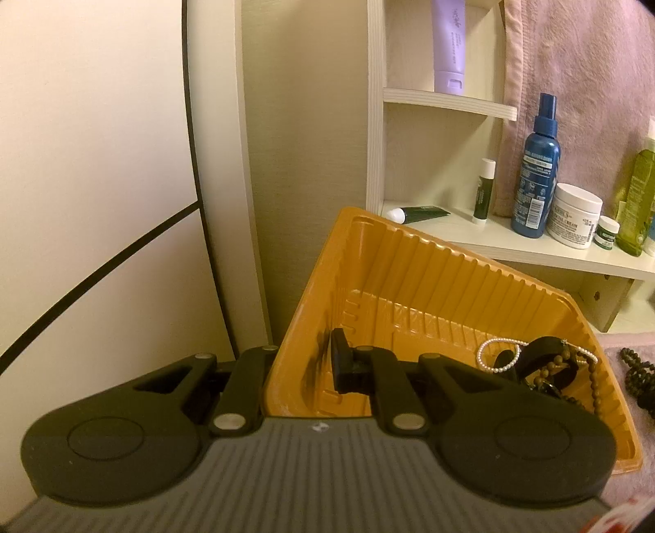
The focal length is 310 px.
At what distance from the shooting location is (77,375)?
231 millimetres

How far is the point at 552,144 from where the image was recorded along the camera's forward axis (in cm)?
23.5

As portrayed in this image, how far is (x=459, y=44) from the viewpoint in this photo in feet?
0.765

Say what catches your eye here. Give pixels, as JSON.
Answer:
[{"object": "orange ribbed tray", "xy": [450, 250]}, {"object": "pearl strand", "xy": [497, 354]}, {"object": "brown bead chain", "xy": [593, 389]}]
